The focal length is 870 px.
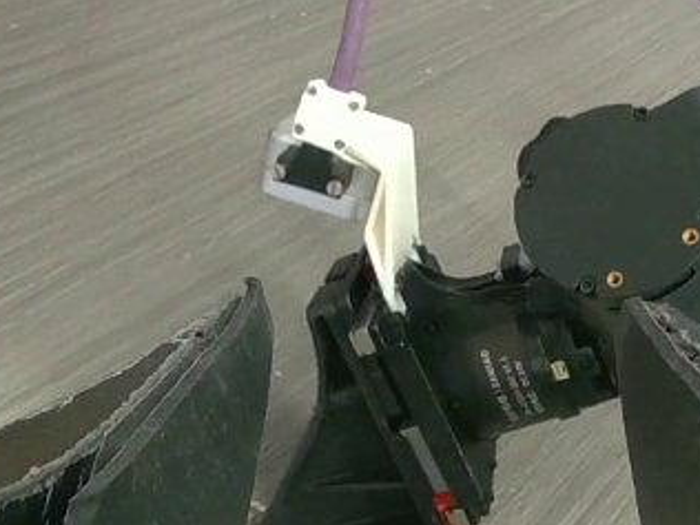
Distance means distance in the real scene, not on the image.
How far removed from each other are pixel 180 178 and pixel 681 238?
323mm

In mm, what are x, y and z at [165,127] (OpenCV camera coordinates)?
(-101, -75, 497)

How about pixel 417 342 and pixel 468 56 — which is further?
pixel 468 56

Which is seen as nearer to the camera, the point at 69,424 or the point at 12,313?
the point at 69,424

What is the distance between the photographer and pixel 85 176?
467 mm

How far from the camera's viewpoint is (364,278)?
0.31 meters

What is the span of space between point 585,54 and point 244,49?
9.90 inches

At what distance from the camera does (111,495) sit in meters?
0.08

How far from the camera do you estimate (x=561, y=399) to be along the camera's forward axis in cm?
29.0

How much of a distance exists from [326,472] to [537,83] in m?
0.35

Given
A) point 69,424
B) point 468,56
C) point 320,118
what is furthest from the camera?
point 468,56

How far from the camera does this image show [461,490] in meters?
0.30

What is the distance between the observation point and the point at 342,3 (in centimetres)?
59.3

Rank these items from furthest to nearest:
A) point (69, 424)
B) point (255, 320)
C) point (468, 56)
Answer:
point (468, 56), point (255, 320), point (69, 424)

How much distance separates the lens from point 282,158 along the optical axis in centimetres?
28.5

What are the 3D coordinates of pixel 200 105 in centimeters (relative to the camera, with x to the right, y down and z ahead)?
(-8.5, -9.1, 51.1)

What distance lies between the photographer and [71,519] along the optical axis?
0.07 metres

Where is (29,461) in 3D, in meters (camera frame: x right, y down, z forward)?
(-0.029, 0.018, 0.084)

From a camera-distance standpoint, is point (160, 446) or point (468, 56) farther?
point (468, 56)

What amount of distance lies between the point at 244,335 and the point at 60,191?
35.4cm

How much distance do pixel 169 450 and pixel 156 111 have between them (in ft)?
1.40

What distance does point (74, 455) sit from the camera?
85 millimetres

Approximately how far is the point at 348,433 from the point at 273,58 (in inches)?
11.71
